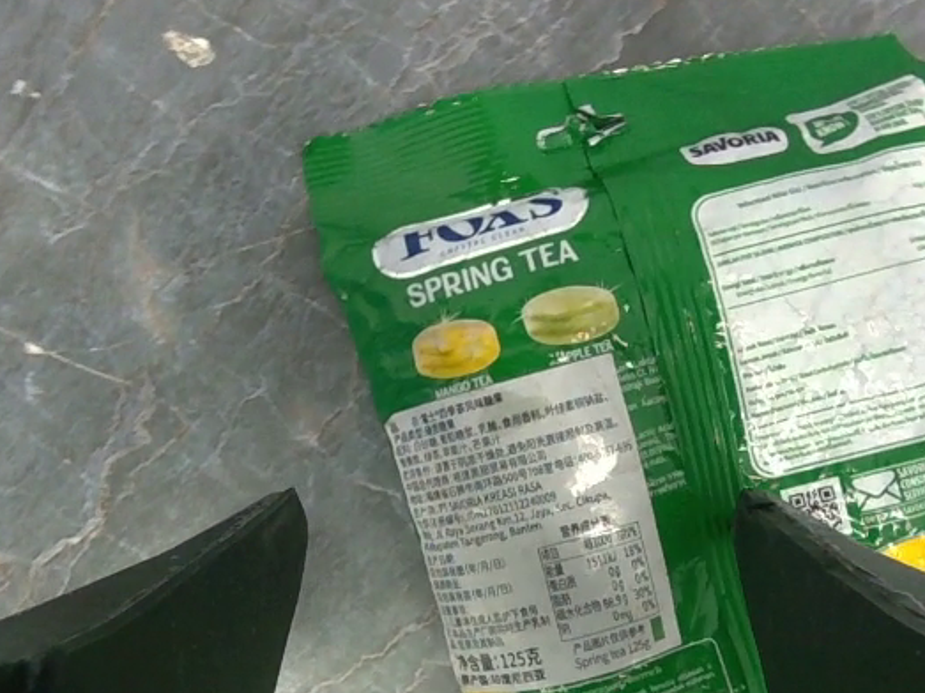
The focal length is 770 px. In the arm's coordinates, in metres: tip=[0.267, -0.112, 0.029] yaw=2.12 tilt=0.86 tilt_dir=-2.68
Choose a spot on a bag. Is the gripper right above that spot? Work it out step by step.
Bag: pixel (646, 258)
Where the gripper would land: (514, 504)
Gap right in the picture ≈ 0.026 m
Gap up in the picture ≈ 0.048 m
Picture right, in the arm's axes = (cos(yaw), sin(yaw)) = (cos(2.12), sin(2.12)) = (-0.522, 0.853)
Picture up, in the arm's axes = (-sin(yaw), cos(yaw)) = (-0.853, -0.522)
Move = gap right · picture right + gap up · picture up = 0.026 · (-0.522, 0.853) + 0.048 · (-0.853, -0.522) = (-0.055, -0.003) m
New position = tip + move = (0.267, -0.112) + (-0.055, -0.003) = (0.212, -0.115) m
Length of the move = √((-0.055)² + (-0.003)²) = 0.055 m
Lined up (within 0.02 m)? 0.055 ≥ 0.02, so no
